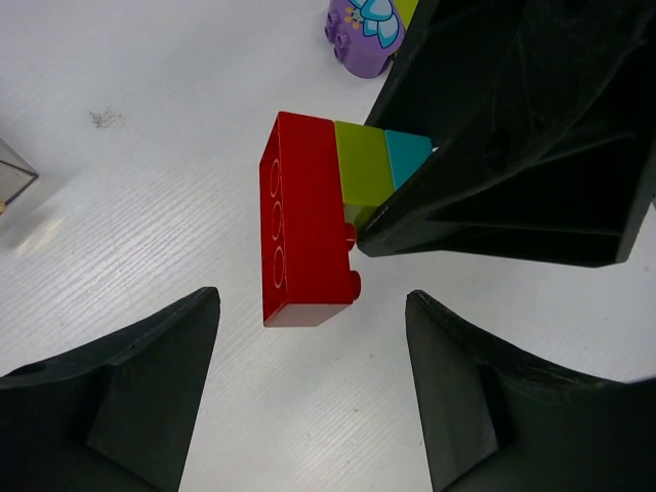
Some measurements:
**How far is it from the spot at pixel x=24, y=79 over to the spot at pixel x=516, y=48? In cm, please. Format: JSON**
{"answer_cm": 31.2}

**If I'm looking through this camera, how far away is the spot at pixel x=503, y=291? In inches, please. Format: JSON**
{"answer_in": 11.7}

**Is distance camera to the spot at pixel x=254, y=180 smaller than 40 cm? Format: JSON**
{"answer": true}

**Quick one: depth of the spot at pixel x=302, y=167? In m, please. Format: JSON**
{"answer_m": 0.123}

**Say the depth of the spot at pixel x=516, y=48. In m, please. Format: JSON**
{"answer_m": 0.070}

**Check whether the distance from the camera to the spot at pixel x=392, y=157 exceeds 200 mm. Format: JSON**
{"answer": false}

